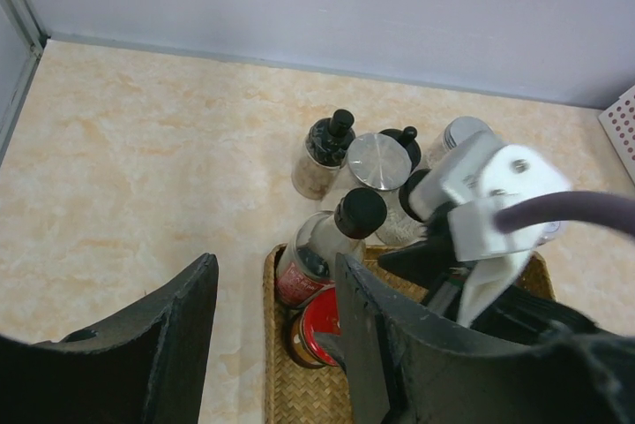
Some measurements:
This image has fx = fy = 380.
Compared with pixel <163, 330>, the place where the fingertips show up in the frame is higher.
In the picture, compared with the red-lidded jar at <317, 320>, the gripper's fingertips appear higher.
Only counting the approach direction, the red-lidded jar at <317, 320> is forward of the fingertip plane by 6.3 cm.
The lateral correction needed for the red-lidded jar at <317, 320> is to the right.
